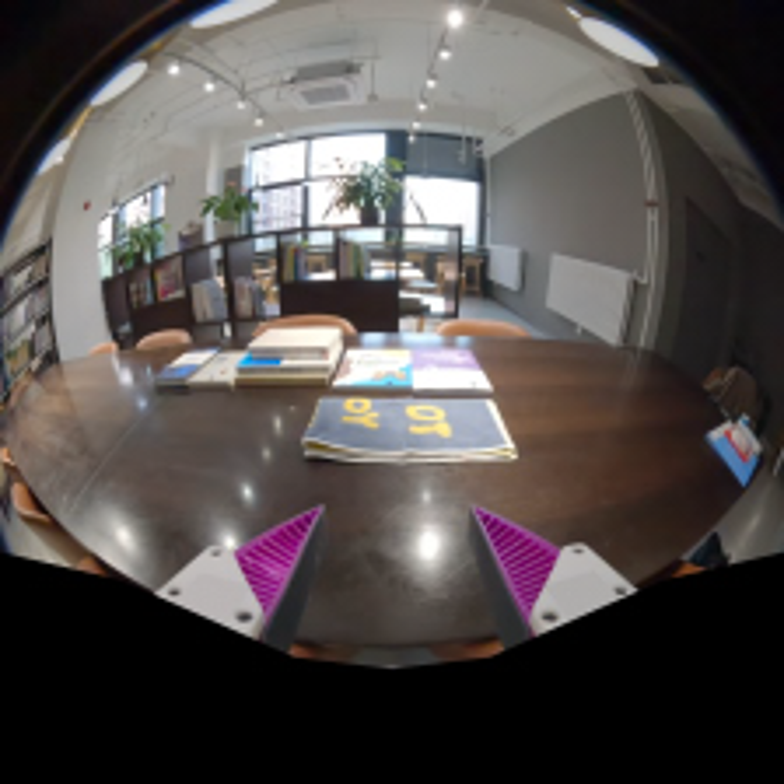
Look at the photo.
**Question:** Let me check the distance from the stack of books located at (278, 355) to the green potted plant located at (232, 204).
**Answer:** 172.8 centimetres

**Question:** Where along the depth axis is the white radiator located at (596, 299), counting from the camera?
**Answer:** 238.2 centimetres

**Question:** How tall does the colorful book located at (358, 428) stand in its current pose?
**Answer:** 2.3 centimetres

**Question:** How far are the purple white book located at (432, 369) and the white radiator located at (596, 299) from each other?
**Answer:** 260.9 centimetres

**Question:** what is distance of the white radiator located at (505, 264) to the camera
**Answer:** 464.4 centimetres

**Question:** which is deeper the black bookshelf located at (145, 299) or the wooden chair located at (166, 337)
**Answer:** the black bookshelf

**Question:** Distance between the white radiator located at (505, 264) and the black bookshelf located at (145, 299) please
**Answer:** 506.8 centimetres

